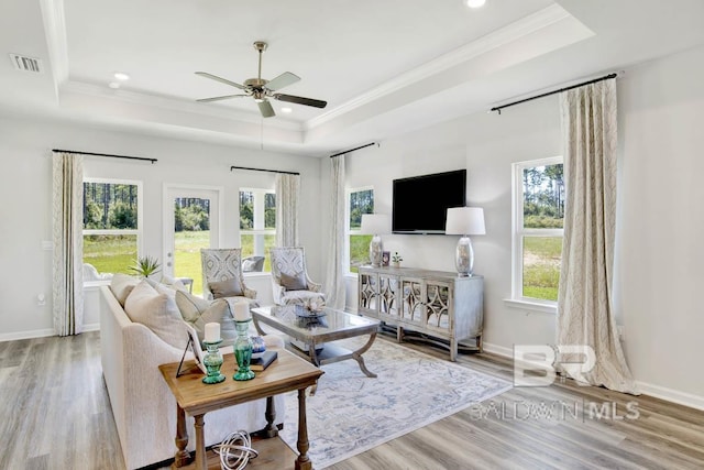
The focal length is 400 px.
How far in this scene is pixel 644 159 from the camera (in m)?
3.27

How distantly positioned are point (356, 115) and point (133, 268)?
3.76 metres

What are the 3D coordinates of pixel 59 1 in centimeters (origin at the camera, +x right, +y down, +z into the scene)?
(-212, -169, 289)

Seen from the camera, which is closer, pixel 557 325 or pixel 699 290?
pixel 699 290

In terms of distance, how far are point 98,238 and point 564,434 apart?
579cm

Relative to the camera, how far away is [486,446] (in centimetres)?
250

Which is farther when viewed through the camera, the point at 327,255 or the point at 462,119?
the point at 327,255

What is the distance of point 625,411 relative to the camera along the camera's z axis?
2.95 meters

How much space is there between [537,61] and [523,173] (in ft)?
4.25

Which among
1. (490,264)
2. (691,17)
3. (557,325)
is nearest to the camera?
(691,17)

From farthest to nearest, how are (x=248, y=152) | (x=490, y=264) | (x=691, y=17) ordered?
1. (x=248, y=152)
2. (x=490, y=264)
3. (x=691, y=17)

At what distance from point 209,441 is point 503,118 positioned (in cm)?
402

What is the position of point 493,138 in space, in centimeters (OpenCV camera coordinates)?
(157, -107, 441)

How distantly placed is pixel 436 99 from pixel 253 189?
3593mm

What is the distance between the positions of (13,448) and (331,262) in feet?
15.6

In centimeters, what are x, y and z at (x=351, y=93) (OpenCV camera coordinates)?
(-1, -173, 485)

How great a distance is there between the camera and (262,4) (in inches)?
116

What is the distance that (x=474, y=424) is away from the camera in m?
2.78

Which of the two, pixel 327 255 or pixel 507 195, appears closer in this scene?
pixel 507 195

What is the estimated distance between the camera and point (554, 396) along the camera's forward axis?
3.23m

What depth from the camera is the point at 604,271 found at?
336 cm

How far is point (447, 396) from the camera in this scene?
3242mm

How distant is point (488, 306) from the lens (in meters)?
4.45
